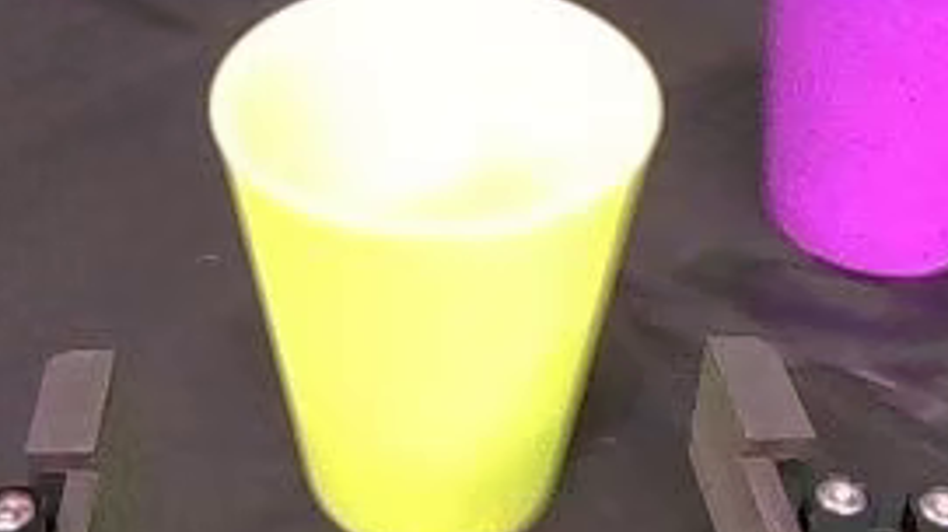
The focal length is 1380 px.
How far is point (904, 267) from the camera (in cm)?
27.6
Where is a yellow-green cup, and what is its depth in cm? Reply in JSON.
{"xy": [435, 138], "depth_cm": 23.6}
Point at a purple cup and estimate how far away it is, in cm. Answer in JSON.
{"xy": [918, 50], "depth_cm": 23.8}
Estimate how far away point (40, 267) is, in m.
0.294
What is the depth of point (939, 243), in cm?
27.2
